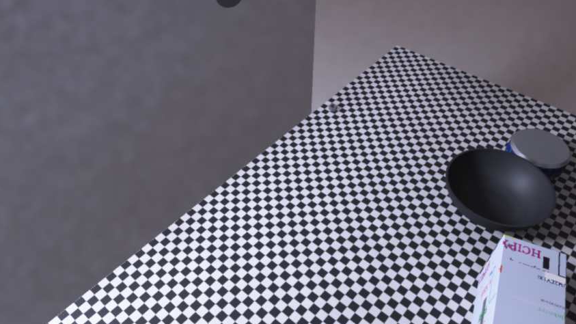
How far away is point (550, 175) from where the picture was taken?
65.4cm

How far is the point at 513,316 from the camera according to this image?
1.405 ft

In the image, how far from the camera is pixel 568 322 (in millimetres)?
517

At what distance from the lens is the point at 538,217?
58.7cm

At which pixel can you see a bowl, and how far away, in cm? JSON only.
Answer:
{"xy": [499, 189], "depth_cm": 64.9}

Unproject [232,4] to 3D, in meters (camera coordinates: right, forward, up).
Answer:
(-0.062, 0.493, 0.175)

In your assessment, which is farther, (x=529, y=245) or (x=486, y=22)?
(x=486, y=22)

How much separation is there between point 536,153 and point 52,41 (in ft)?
2.302

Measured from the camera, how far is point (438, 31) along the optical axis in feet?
8.323

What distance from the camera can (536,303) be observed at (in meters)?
0.437

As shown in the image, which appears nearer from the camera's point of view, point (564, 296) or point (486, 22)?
point (564, 296)

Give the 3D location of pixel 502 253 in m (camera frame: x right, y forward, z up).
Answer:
(0.228, 0.477, -0.098)

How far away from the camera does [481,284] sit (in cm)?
52.9

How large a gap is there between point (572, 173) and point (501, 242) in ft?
0.900

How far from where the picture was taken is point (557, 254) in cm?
47.6

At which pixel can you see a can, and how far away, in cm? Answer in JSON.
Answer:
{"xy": [541, 150], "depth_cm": 66.2}

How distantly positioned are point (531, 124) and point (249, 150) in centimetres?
61.6

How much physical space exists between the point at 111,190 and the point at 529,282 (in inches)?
26.41

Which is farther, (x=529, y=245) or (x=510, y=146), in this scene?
(x=510, y=146)
